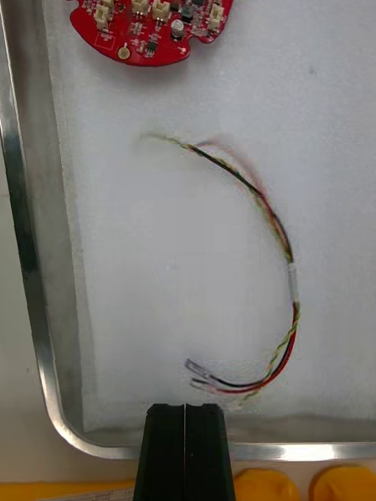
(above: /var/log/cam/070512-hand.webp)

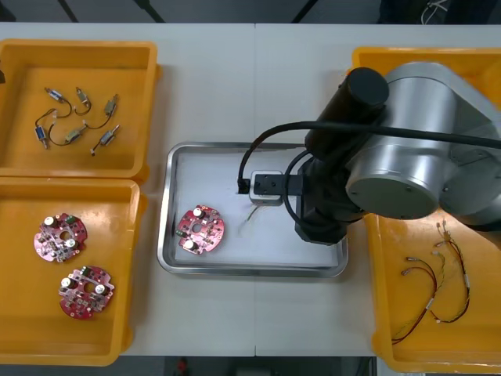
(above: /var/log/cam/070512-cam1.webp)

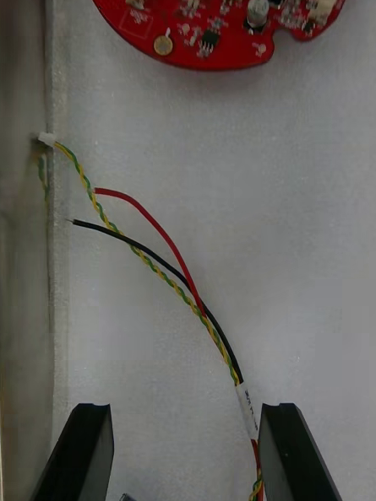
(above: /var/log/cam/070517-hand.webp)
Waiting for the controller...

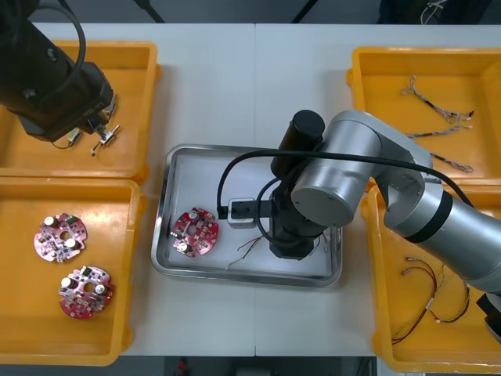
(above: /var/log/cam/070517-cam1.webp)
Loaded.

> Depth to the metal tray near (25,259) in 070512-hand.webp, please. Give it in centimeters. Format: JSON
{"result_cm": 19.0}
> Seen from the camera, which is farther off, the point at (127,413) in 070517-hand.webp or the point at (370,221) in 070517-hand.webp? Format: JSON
{"result": "point at (127,413) in 070517-hand.webp"}
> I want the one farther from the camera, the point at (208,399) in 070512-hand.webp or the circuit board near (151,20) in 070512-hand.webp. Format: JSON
{"result": "point at (208,399) in 070512-hand.webp"}
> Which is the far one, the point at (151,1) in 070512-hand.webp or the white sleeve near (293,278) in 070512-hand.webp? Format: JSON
{"result": "white sleeve near (293,278) in 070512-hand.webp"}
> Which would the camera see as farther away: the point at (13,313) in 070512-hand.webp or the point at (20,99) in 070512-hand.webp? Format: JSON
{"result": "point at (13,313) in 070512-hand.webp"}
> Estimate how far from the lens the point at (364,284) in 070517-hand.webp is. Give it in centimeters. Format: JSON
{"result_cm": 12.2}
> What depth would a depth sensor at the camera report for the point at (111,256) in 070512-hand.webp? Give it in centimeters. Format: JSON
{"result_cm": 20.7}
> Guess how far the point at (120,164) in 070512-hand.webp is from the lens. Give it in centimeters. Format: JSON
{"result_cm": 19.7}
